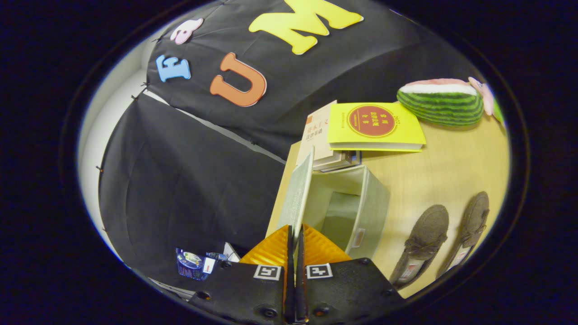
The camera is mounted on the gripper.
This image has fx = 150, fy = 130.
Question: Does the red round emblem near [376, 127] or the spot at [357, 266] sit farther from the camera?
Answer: red round emblem near [376, 127]

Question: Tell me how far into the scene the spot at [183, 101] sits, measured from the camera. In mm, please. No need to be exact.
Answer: 736

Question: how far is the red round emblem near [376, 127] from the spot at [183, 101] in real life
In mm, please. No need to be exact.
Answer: 1175

